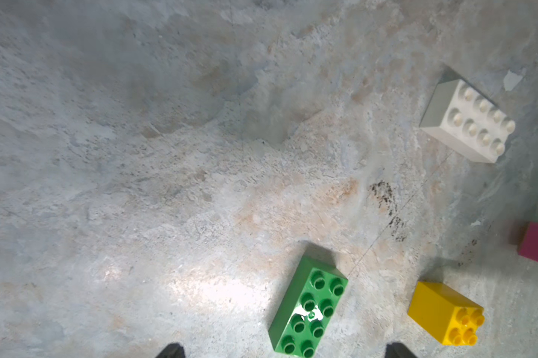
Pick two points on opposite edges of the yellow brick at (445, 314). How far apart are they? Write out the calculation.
Real size ≈ 4.0 cm
Edge pixels: (433, 335), (458, 293)
Apparent size = √((458 - 433)² + (335 - 293)²) = 49 px
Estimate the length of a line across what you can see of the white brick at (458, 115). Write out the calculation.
Real size ≈ 6.6 cm
Edge pixels: (431, 98), (504, 144)
Apparent size = √((504 - 431)² + (144 - 98)²) = 86 px
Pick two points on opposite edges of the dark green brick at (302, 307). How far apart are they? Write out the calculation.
Real size ≈ 3.7 cm
Edge pixels: (283, 299), (329, 320)
Apparent size = √((329 - 283)² + (320 - 299)²) = 51 px
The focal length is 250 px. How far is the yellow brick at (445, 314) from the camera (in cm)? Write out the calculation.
Depth = focal length × real size / apparent size = 250 × 4.0 / 49 = 20.4 cm
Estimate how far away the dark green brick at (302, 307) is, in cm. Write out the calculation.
Depth = focal length × real size / apparent size = 250 × 3.7 / 51 = 18.1 cm
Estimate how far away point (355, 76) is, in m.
0.169
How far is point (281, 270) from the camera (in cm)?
18.7
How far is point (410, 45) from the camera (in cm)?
17.5
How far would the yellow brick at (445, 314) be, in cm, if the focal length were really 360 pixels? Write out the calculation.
Depth = focal length × real size / apparent size = 360 × 4.0 / 49 = 29.4 cm
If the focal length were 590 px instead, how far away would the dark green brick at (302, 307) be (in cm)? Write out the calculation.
Depth = focal length × real size / apparent size = 590 × 3.7 / 51 = 42.8 cm
